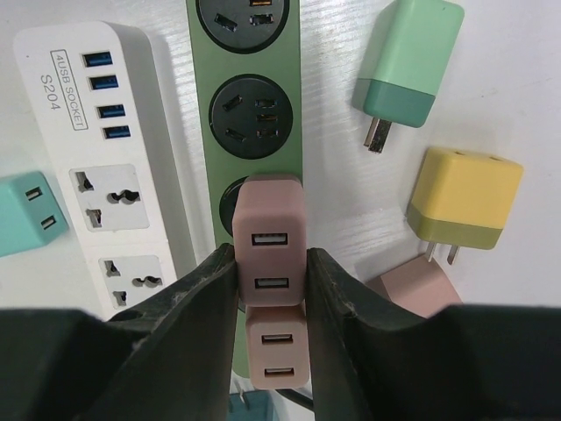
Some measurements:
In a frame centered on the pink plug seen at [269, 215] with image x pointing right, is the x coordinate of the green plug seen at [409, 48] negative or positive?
Positive.

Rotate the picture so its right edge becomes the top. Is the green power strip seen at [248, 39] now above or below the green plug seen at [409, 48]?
Below.

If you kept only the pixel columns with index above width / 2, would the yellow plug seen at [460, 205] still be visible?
Yes.

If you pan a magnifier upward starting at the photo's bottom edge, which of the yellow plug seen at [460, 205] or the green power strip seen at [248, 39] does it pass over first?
The yellow plug.

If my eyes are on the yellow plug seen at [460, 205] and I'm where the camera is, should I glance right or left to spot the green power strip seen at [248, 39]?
Left.

